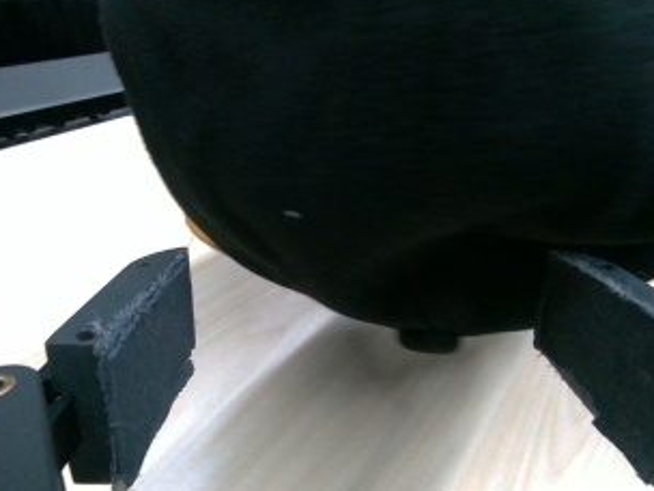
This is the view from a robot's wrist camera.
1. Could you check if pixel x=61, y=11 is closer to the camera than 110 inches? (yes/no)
yes
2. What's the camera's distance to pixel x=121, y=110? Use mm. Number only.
2267
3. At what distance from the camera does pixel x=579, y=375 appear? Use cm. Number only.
8.6
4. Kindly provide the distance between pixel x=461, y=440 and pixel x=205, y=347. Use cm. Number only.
15.3
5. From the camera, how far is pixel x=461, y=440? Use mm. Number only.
245
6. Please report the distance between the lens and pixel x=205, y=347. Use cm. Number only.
28.0
